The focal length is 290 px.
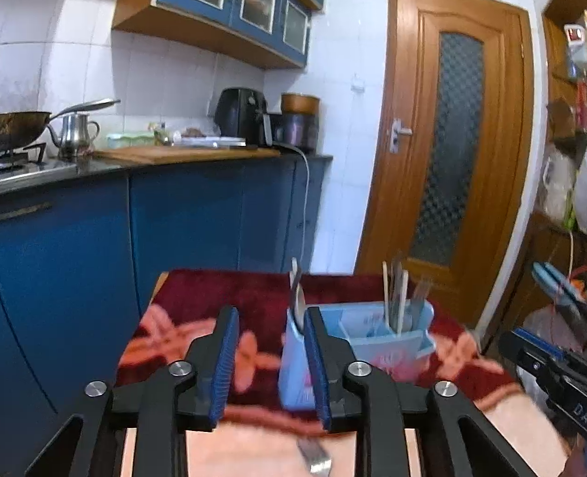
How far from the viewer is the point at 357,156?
1.57m

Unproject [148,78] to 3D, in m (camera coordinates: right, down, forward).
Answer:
(-0.617, -0.699, 0.988)

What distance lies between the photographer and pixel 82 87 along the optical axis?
2.443ft

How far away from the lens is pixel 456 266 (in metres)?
1.42

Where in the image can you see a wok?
(1, 131)

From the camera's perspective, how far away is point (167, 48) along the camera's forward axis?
39.52 inches

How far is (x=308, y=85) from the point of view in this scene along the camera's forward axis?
1.57 meters

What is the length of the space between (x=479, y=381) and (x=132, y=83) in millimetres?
1419

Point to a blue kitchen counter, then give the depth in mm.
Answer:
(94,168), 516 mm

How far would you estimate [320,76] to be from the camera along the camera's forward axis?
1523mm

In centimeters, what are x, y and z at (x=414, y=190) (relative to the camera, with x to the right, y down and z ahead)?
(63.5, -24.9, 140.3)

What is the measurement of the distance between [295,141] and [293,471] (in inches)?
56.81

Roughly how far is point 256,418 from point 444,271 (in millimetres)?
1487

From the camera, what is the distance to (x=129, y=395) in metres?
0.06

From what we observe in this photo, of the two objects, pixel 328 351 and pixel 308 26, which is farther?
pixel 308 26

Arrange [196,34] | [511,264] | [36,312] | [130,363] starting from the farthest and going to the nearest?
[511,264], [196,34], [36,312], [130,363]

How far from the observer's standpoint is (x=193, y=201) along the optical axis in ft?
2.69

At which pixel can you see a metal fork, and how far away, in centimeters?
(319, 465), 21.5 centimeters

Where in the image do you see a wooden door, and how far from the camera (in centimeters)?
[452, 145], 126.6 centimeters

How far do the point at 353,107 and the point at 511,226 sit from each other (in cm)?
110.7

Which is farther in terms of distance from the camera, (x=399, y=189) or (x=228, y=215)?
(x=399, y=189)
